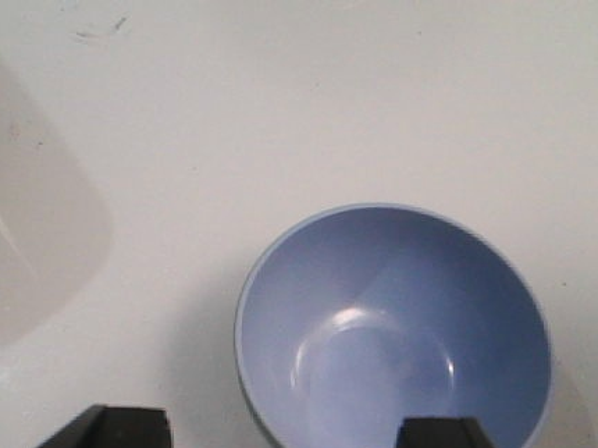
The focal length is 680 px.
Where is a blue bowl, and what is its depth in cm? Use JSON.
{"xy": [381, 316], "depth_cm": 34.2}
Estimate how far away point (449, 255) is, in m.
0.322
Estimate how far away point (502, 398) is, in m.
0.302
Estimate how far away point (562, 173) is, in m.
0.394
